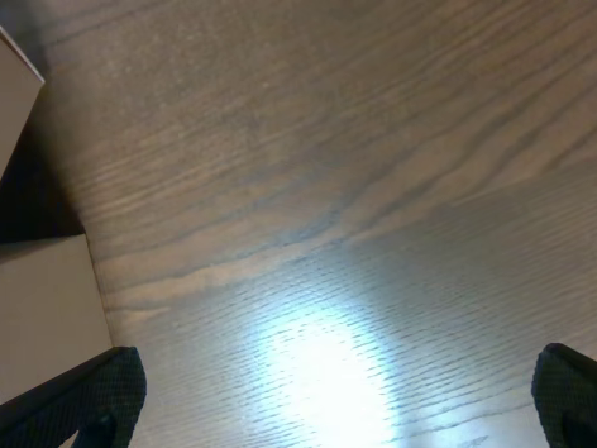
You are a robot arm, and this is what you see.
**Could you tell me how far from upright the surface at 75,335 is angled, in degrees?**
About 2°.

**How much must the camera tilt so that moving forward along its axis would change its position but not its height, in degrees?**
About 76°.

